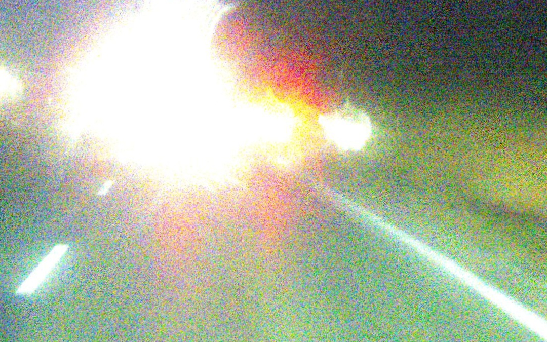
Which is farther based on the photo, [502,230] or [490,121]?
[490,121]

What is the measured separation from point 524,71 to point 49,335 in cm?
2537

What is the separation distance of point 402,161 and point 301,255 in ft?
57.3

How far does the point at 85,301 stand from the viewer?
44.8 ft

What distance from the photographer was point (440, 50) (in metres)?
50.0

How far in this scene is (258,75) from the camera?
29909 millimetres

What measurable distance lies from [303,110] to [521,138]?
3.79m

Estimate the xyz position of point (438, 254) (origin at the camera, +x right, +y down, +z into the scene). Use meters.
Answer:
(1.69, 0.85, 17.81)

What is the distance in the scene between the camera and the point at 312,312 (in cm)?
1270

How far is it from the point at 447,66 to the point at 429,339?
127 ft

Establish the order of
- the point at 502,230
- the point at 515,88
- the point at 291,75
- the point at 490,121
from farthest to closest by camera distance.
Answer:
the point at 515,88 → the point at 490,121 → the point at 291,75 → the point at 502,230

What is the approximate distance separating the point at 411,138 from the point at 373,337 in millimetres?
26786

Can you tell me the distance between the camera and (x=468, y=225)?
18.0 meters

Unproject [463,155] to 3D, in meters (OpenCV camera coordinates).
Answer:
(3.28, -0.27, 30.03)

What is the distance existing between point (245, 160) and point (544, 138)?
5.38 m

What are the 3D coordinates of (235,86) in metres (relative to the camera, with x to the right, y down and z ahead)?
(-0.66, -1.44, 29.91)

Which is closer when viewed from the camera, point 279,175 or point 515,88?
point 279,175

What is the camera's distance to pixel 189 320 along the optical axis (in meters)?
12.3

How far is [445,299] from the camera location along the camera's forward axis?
540 inches

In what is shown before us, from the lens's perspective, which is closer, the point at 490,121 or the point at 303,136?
the point at 303,136

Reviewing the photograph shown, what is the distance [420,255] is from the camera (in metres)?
17.9

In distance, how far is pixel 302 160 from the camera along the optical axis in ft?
98.5

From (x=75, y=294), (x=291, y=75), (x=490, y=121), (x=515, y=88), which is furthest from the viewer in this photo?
(x=515, y=88)
